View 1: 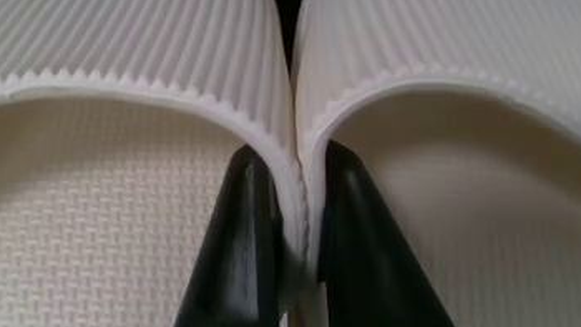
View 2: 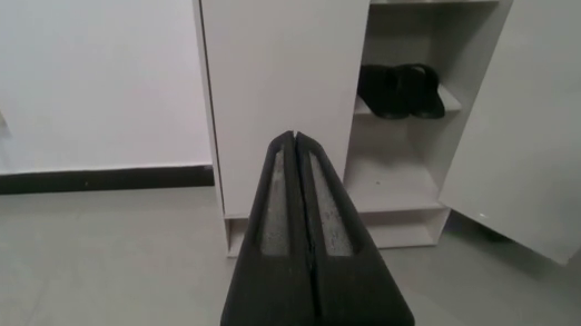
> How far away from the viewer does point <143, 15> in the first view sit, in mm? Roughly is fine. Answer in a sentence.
It's roughly 122 mm from the lens.
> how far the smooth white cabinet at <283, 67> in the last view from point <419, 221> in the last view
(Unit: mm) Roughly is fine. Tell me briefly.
roughly 646 mm
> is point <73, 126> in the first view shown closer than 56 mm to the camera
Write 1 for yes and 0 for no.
0
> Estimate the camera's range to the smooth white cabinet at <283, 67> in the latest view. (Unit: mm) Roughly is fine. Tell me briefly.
645 mm, roughly.
